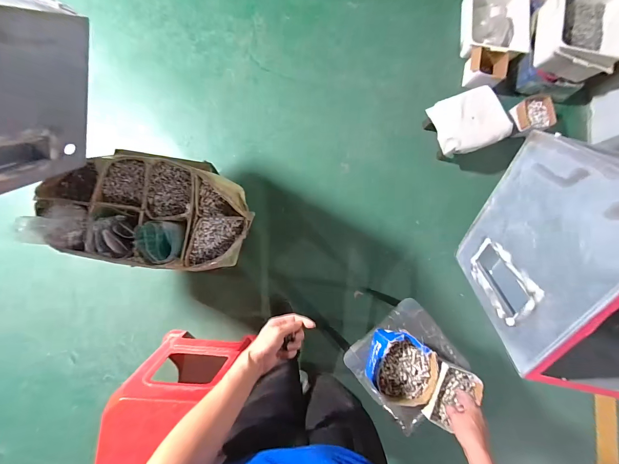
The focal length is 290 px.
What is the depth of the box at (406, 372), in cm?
74.9
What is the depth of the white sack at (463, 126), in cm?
120.5
